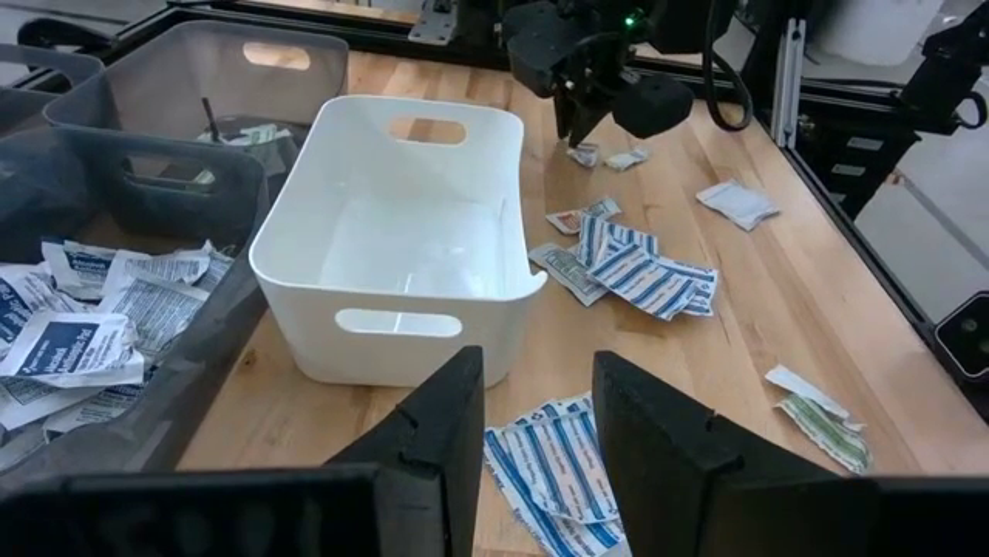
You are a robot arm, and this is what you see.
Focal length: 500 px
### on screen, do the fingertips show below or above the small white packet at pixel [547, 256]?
below

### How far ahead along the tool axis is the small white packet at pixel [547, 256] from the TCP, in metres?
0.259 m

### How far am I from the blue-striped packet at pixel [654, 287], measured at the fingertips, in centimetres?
26.1 cm

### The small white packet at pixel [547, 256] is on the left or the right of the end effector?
right

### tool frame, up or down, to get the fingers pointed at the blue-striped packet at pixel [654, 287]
down

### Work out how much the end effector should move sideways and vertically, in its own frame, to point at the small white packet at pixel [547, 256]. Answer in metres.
0.025 m right, then 0.052 m down

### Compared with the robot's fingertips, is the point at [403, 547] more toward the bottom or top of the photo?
bottom

